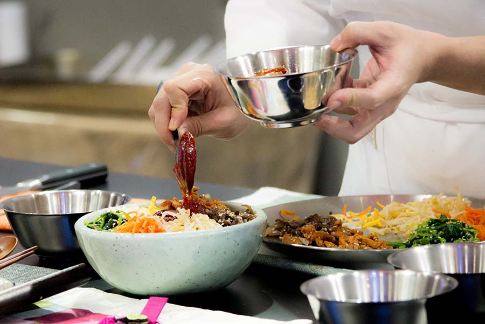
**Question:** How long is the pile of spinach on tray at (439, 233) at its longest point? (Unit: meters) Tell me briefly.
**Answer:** Estimated 0.089 m.

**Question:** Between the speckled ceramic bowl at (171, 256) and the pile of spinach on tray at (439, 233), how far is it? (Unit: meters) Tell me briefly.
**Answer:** That's roughly 0.281 m.

